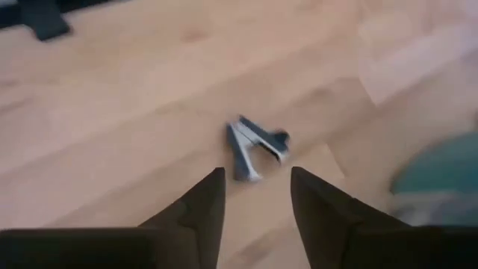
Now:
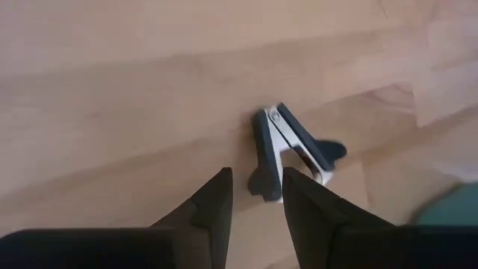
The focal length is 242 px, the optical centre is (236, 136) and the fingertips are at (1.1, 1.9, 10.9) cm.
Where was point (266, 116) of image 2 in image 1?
[232, 127]
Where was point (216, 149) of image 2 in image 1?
[204, 157]
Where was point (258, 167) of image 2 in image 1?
[236, 162]
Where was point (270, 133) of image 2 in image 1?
[237, 137]
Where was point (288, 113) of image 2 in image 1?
[247, 121]
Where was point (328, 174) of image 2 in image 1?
[285, 153]
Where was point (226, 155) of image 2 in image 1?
[212, 160]
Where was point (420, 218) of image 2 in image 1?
[401, 181]
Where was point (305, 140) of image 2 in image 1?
[263, 135]
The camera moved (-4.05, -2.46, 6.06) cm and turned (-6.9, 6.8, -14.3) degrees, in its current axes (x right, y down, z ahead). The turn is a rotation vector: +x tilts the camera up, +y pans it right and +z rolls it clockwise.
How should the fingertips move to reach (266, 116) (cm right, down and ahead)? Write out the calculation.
Same point in image 1: (232, 127)
Lens distortion: small
Without the rotation = (232, 127) rotated by (6.9, -6.8, 14.3) degrees = (209, 93)
Disparity in x = 209 - 266 = -57 px
Pixels from centre = 209 - 236 = -27 px
Depth = (focal length · move right - pixels from centre · move ahead) / disparity = (242 · (-4.05) - (-27) · 6.06) / (-57) = (-980.1 - (-163.62)) / (-57) = -816.48 / (-57) = 14.3 cm
Right of the camera = (x - centre x) · depth / focal length = (266 - 236) · 14.3 / 242 = 1.8 cm
Down from the camera = (y - centre y) · depth / focal length = (116 - 136) · 14.3 / 242 = -1.2 cm
Offset = (right, down, depth) - fingertips = (1.8, -1.2, 14.3) - (1.1, 1.9, 10.9) = (0.7, -3.1, 3.4) cm
Between the fingers? no
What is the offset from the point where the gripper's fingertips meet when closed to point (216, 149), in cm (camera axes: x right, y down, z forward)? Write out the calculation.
Same point in image 1: (204, 157)
Lens distortion: small
Without the rotation = (204, 157) rotated by (6.9, -6.8, 14.3) degrees = (174, 116)
Disparity in x = 174 - 216 = -42 px
Pixels from centre = 174 - 236 = -62 px
Depth = (focal length · move right - pixels from centre · move ahead) / disparity = (242 · (-4.05) - (-62) · 6.06) / (-42) = (-980.1 - (-375.72)) / (-42) = -604.38 / (-42) = 14.4 cm
Right of the camera = (x - centre x) · depth / focal length = (216 - 236) · 14.4 / 242 = -1.2 cm
Down from the camera = (y - centre y) · depth / focal length = (149 - 136) · 14.4 / 242 = 0.8 cm
Offset = (right, down, depth) - fingertips = (-1.2, 0.8, 14.4) - (1.1, 1.9, 10.9) = (-2.3, -1.1, 3.5) cm
Between the fingers? no
